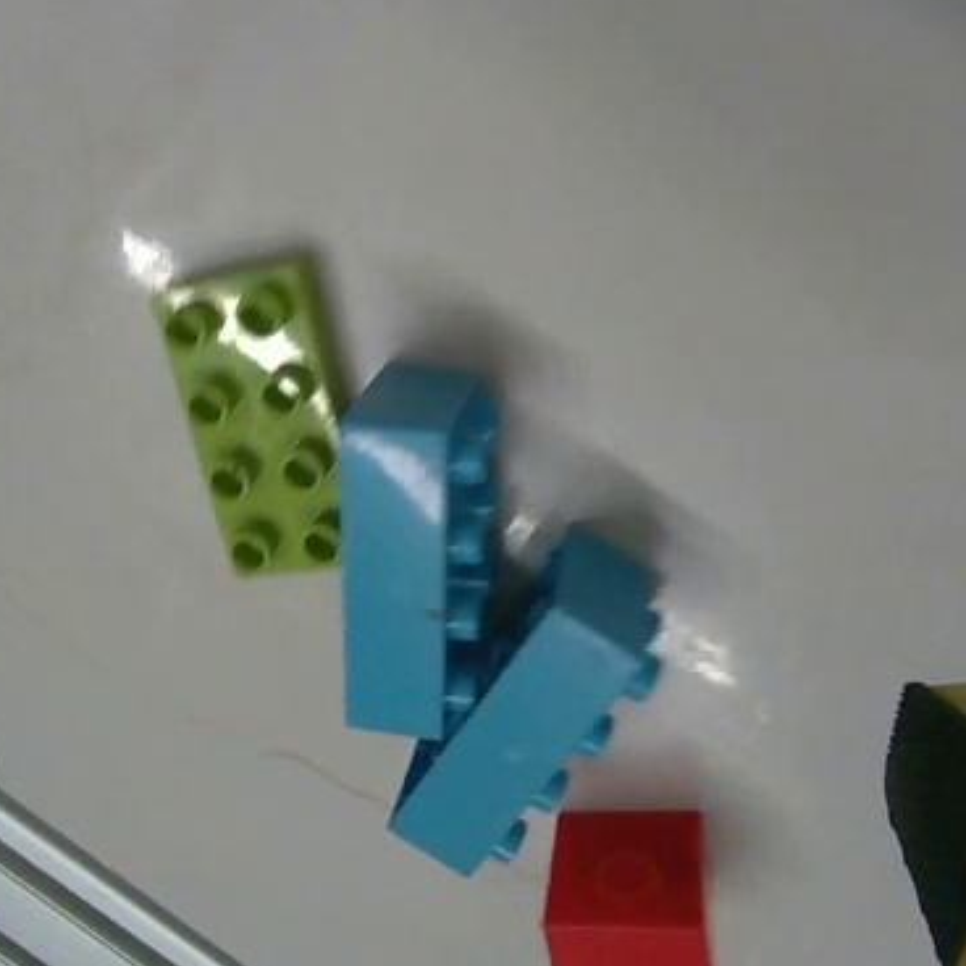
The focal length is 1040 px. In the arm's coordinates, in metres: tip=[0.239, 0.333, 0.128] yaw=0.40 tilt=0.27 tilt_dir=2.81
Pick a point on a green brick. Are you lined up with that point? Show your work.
Green brick: at (258, 416)
Going straight down, the gripper lands at: (550, 372)
Gap right in the image ≈ -0.057 m
Gap up in the image ≈ -0.011 m
Image right, in the arm's axes = (cos(yaw), sin(yaw)) = (cos(0.40), sin(0.40)) = (0.921, 0.389)
Image up, in the arm's axes = (-sin(yaw), cos(yaw)) = (-0.389, 0.921)
Move = gap right × image right + gap up × image up = -0.057 × (0.921, 0.389) + (-0.011) × (-0.389, 0.921) = (-0.048, -0.032) m
New position = tip + move = (0.239, 0.333) + (-0.048, -0.032) = (0.191, 0.301) m
Length of the move = √((-0.048)² + (-0.032)²) = 0.058 m
Lined up (within 0.02 m)? 0.058 ≥ 0.02, so no
